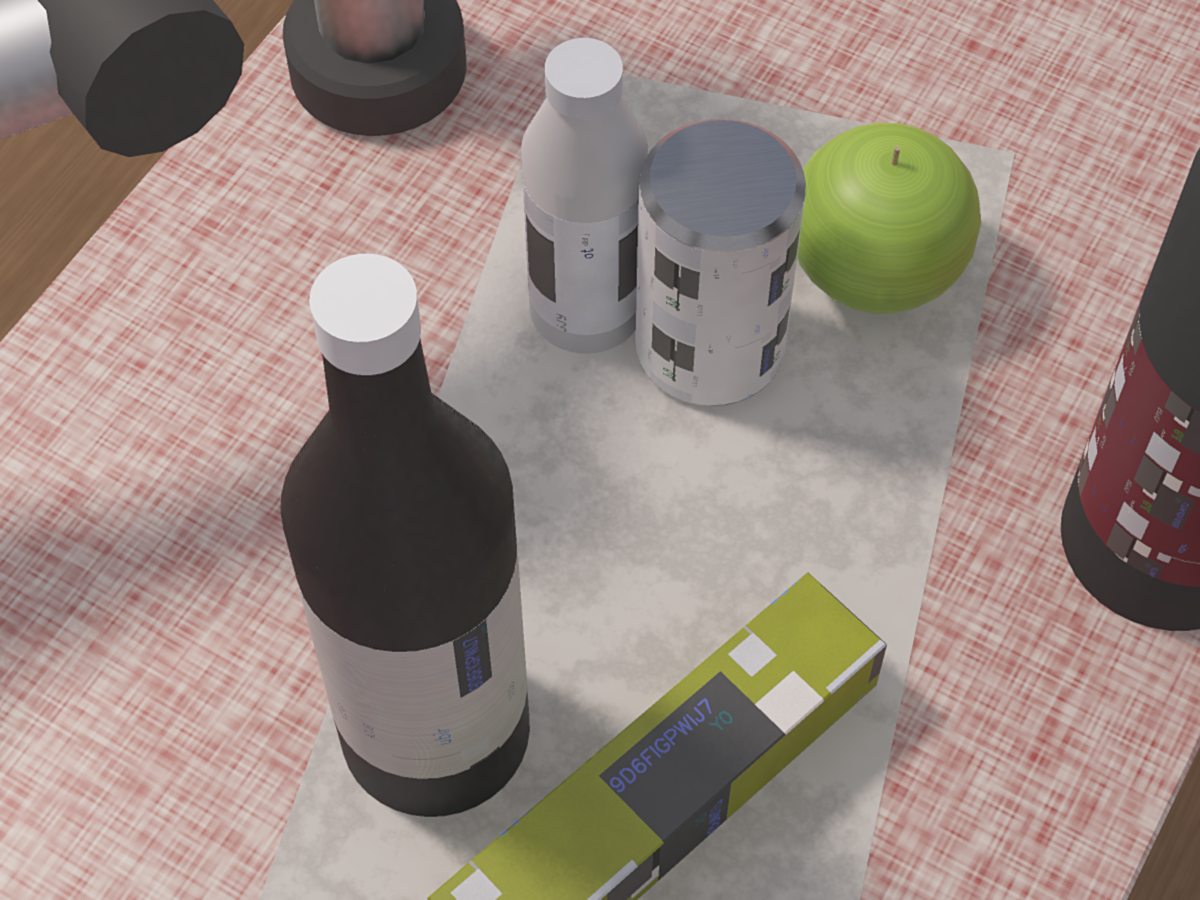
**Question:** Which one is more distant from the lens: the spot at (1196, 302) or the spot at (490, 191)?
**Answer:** spot at (490, 191)

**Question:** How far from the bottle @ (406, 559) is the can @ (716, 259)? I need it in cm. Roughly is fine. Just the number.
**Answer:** 23

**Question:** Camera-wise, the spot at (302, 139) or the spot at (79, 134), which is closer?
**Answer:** spot at (302, 139)

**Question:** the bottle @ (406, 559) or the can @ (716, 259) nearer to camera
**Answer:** bottle

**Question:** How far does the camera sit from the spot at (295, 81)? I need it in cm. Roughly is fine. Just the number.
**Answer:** 101

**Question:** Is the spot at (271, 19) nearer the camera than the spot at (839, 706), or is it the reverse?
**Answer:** spot at (839, 706)

